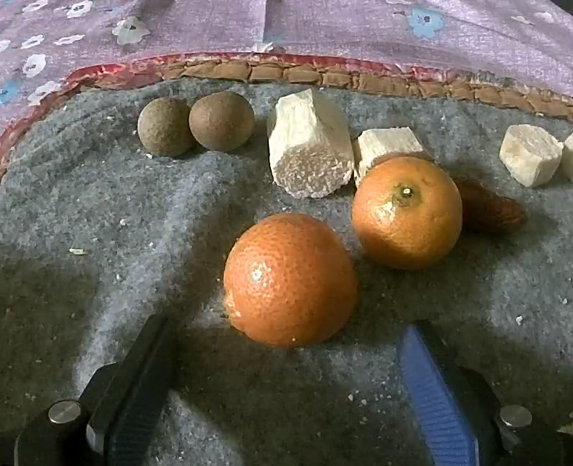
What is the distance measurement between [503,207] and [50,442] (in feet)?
0.463

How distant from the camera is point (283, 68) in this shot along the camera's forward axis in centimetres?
18.8

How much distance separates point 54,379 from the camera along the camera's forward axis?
4.34 inches

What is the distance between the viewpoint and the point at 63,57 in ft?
0.718

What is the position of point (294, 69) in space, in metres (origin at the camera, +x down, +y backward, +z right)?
(-0.072, -0.187, 0.003)

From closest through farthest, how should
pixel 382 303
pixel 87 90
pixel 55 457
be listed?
pixel 55 457, pixel 382 303, pixel 87 90

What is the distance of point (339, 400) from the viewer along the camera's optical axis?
0.112 metres

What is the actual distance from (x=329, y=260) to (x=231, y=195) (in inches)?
2.16

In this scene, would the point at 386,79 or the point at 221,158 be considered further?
the point at 386,79

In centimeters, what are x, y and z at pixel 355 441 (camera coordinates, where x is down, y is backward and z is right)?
(5.3, -10.4, 1.7)

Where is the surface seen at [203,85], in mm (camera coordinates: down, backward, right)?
(-63, -181, -36)

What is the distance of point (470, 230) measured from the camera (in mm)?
144

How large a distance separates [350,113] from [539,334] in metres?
0.111

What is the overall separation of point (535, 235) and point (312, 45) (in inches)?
5.40

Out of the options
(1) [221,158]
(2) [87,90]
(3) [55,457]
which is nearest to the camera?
(3) [55,457]

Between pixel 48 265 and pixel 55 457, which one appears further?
pixel 48 265

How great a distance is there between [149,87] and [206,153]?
5.0 centimetres

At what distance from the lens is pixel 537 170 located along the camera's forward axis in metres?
0.149

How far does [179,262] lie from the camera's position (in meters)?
0.133

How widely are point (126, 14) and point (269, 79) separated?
127 millimetres

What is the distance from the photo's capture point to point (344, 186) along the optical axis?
15.5 centimetres

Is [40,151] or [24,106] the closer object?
[40,151]

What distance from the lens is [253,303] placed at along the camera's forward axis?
10.4 centimetres
